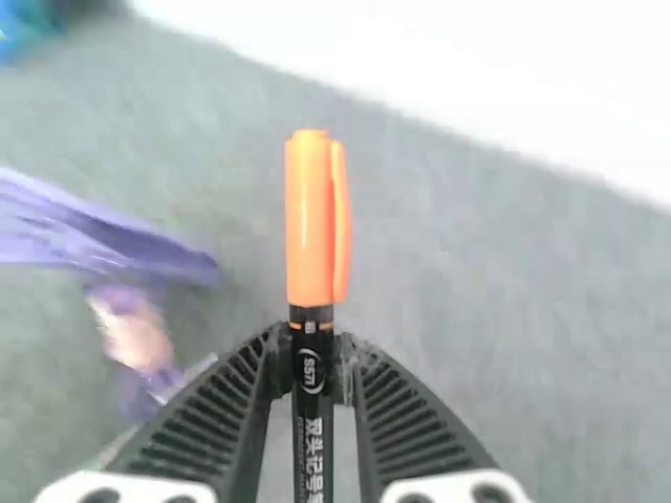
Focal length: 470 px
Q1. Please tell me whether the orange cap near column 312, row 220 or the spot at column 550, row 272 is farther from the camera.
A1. The spot at column 550, row 272.

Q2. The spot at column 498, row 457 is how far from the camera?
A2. About 29.1 centimetres.

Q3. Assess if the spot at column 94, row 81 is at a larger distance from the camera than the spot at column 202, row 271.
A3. Yes.

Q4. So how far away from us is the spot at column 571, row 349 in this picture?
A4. About 34.3 centimetres.

